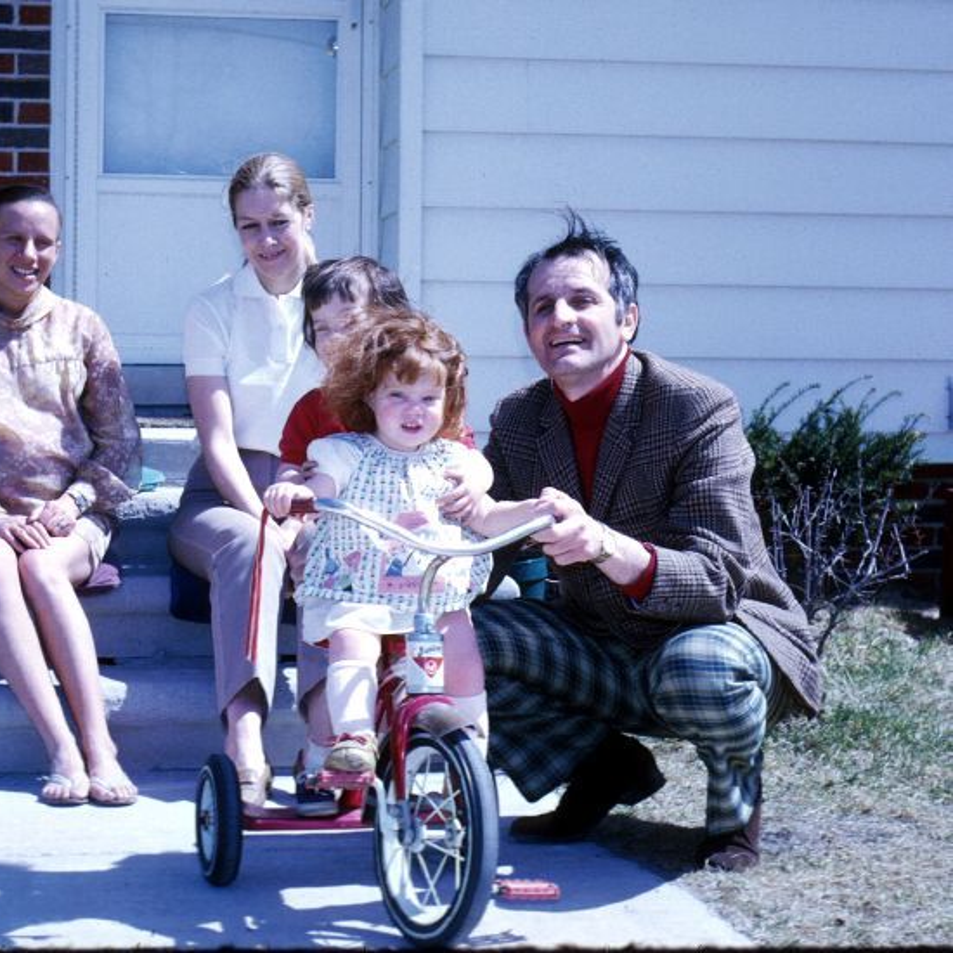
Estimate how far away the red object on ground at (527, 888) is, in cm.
330.7
